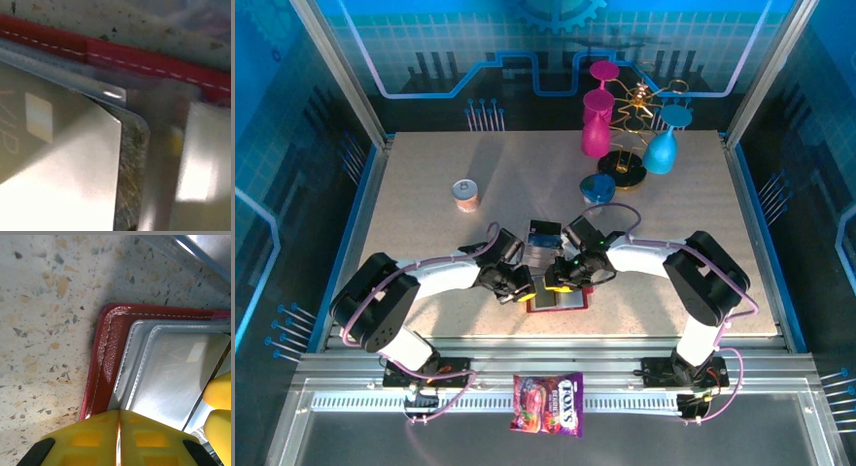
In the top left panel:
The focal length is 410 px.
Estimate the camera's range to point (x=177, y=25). Depth: 78 mm.
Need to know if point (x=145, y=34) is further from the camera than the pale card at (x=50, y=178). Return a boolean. False
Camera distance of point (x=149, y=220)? The depth is 90 mm.
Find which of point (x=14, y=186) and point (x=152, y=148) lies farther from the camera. That would be point (x=14, y=186).
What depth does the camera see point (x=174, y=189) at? Depth: 84 mm.
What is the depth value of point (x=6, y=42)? Somewhere near 95 mm.
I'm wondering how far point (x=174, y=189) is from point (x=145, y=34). It comes to 31 mm.
